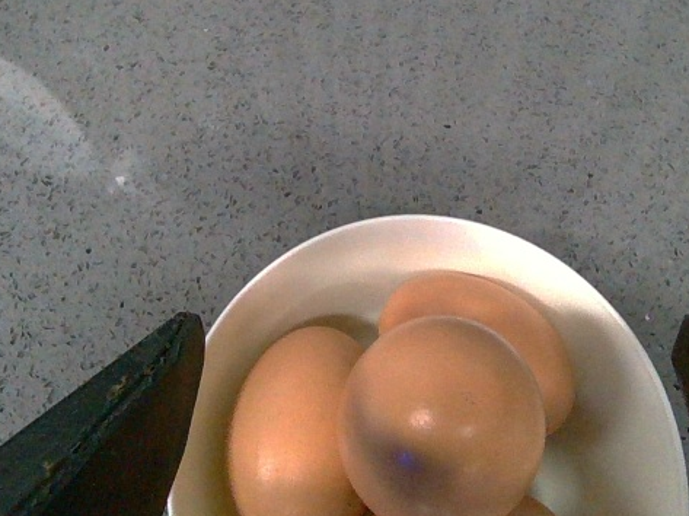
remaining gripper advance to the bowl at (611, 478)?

17 mm.

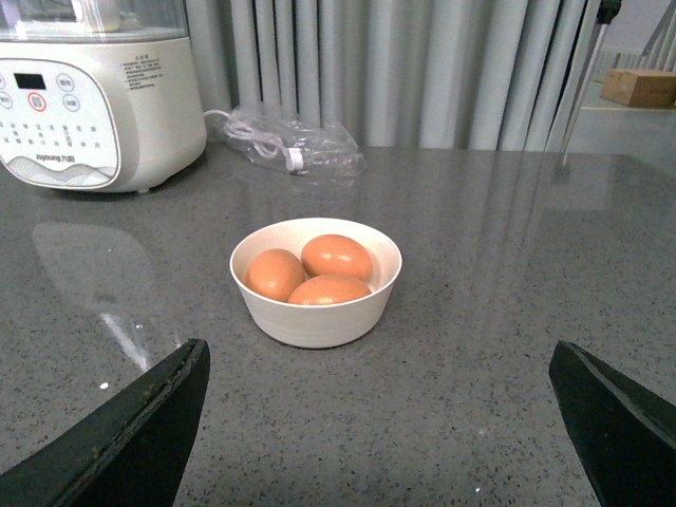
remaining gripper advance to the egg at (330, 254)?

200 mm.

